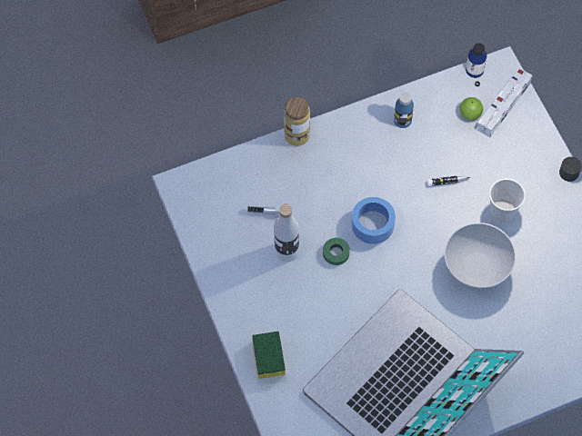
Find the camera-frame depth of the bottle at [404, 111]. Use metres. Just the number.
3.78
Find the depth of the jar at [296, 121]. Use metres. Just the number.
3.72
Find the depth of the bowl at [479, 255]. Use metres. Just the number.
3.69
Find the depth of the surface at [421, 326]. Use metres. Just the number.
3.60
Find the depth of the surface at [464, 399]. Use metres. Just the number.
3.38
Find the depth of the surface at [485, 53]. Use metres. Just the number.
3.85
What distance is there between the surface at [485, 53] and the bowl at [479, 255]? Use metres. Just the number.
0.54
